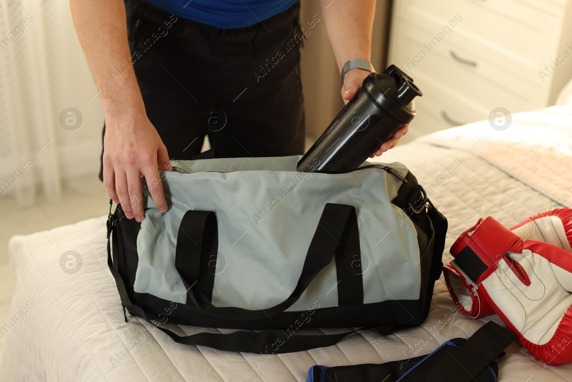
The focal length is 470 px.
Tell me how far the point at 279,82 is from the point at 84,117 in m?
1.29

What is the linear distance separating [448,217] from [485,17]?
1.29 m

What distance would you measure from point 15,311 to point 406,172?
0.89m

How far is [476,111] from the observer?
2.21m

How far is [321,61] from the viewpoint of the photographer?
2459 millimetres

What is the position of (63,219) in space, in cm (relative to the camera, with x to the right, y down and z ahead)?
(-95, 12, 203)

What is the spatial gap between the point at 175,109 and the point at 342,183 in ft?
1.50

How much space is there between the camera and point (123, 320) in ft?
2.81

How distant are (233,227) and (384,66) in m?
2.12

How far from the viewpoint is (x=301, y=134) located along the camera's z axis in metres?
1.29

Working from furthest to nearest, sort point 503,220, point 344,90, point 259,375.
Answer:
1. point 503,220
2. point 344,90
3. point 259,375

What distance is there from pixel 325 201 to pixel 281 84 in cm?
44

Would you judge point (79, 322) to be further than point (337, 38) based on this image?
No

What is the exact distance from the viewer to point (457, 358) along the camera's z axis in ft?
2.54

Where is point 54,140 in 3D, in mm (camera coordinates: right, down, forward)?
(-1003, -220, 2059)

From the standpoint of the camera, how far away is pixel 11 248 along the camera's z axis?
113cm

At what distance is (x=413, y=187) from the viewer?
0.89m

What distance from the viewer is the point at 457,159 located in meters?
1.35

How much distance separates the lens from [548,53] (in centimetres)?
183

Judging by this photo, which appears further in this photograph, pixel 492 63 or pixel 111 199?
pixel 492 63

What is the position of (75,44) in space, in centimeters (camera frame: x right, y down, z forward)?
(-88, -61, 198)

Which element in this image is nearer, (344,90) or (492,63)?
(344,90)

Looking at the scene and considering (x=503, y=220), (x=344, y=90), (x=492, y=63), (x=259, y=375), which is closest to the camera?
(x=259, y=375)
